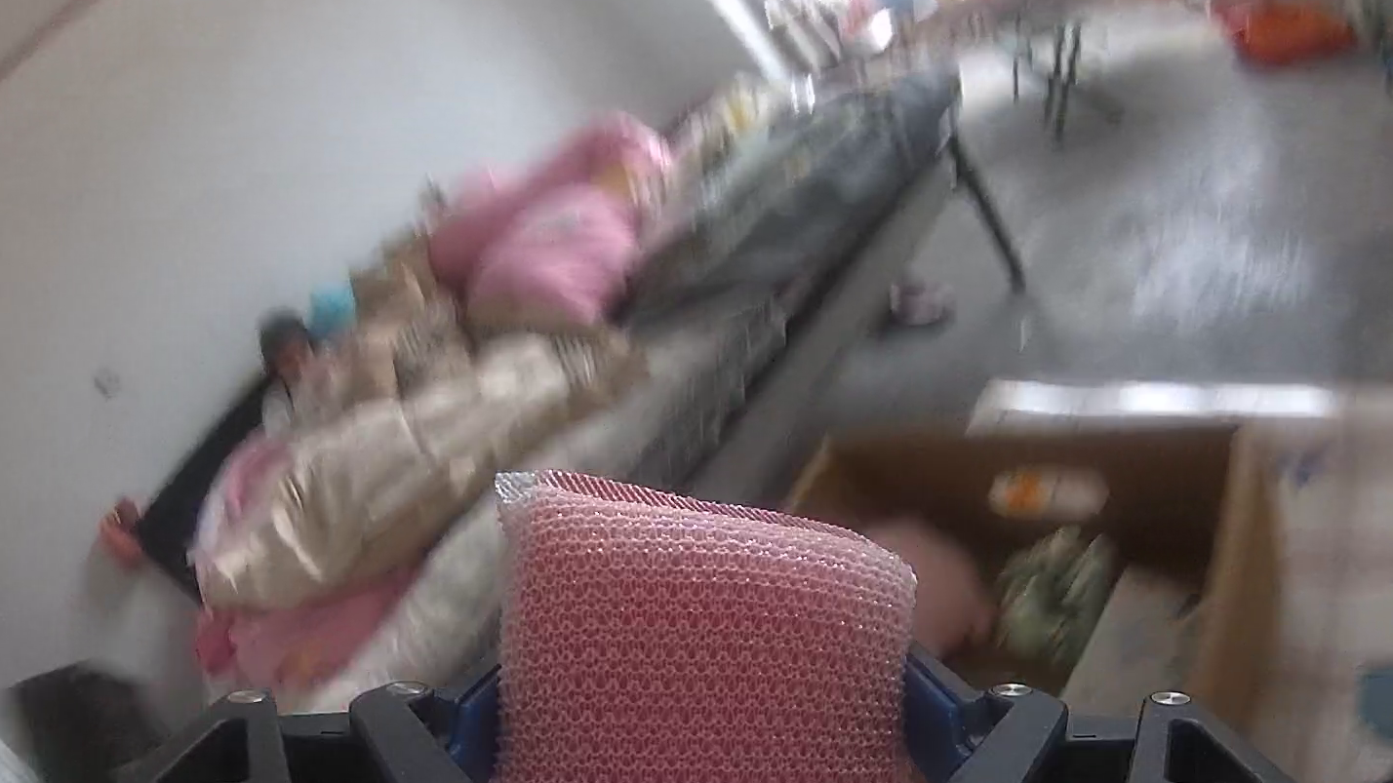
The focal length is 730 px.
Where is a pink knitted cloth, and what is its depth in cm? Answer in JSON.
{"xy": [705, 665], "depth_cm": 10.6}
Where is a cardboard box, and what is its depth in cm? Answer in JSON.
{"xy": [1188, 502], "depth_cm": 32.0}
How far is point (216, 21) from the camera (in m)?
1.816
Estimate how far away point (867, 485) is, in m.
0.480
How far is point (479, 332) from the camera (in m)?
1.008
